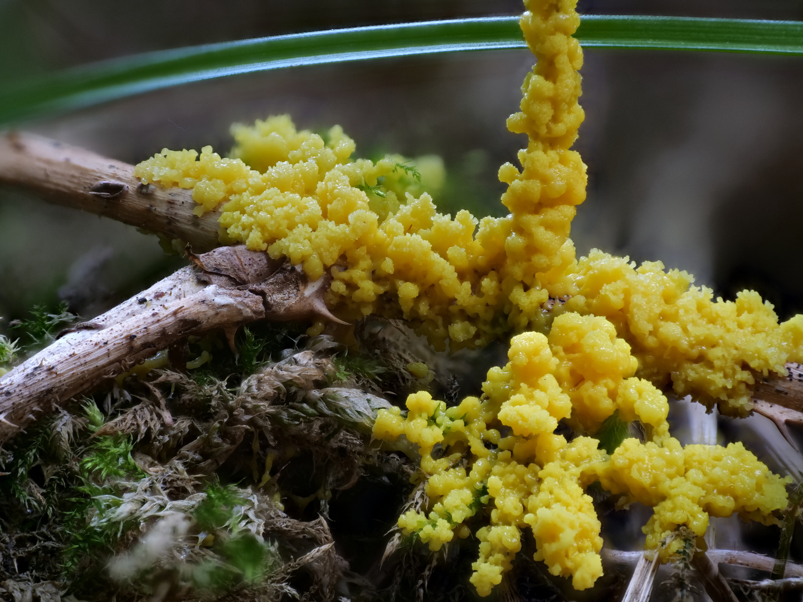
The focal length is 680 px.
**longest dimension the yellow plasmodium strand at [563, 467]**
36 millimetres

